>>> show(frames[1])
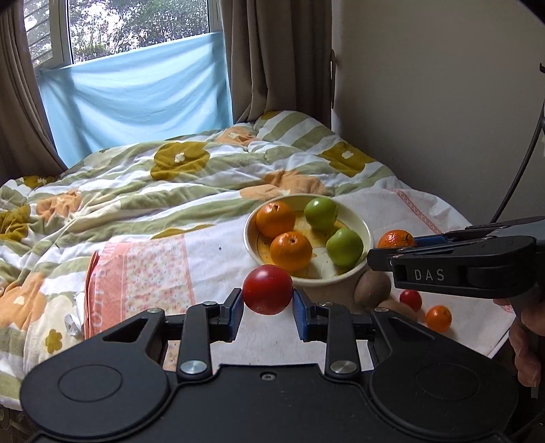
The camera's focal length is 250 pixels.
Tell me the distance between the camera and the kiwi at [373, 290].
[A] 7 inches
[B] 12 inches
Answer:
B
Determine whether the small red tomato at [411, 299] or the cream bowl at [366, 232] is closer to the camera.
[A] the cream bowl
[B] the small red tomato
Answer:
B
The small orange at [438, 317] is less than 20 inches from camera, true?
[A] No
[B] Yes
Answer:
B
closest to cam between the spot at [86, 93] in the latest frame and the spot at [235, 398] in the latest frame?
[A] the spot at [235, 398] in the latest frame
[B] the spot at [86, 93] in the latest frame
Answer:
A
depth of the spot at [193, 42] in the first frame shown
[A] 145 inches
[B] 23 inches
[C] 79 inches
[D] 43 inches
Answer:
D
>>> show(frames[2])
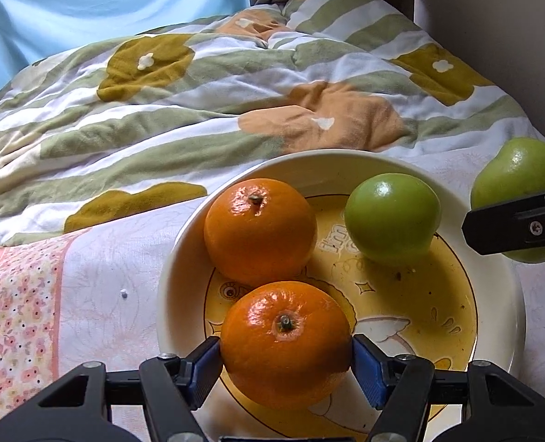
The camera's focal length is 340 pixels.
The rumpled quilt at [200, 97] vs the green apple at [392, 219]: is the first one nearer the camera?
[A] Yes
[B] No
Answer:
B
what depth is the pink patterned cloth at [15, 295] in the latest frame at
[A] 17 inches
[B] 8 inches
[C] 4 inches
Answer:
B
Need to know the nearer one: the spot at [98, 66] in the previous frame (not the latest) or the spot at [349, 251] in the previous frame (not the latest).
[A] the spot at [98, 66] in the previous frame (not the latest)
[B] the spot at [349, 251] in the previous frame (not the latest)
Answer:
B
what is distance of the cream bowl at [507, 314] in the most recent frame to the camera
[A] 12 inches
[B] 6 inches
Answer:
B
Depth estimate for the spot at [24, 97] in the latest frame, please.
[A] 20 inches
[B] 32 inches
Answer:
B
